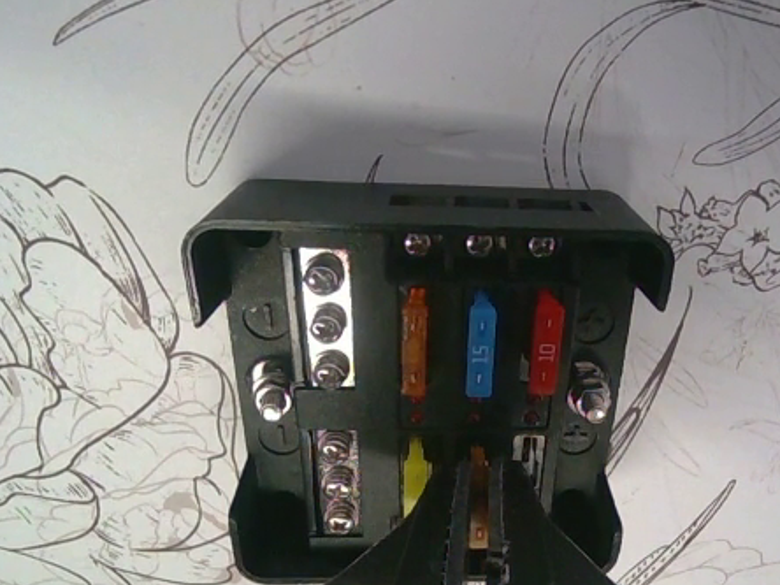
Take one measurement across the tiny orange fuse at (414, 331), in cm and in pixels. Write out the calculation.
True span ≈ 2.3 cm
Edges: (414, 288), (414, 399)
Apparent span = 399 − 288 = 111 px
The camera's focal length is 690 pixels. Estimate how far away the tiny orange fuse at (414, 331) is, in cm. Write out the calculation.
Depth = focal length × true span ÷ apparent span = 690 × 2.3 ÷ 111 = 14.3 cm
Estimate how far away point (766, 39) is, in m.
0.140
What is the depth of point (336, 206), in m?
0.131
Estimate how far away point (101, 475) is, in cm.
18.0
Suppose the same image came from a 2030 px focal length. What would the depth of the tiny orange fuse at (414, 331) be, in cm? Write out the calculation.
Depth = focal length × true span ÷ apparent span = 2030 × 2.3 ÷ 111 = 42.1 cm
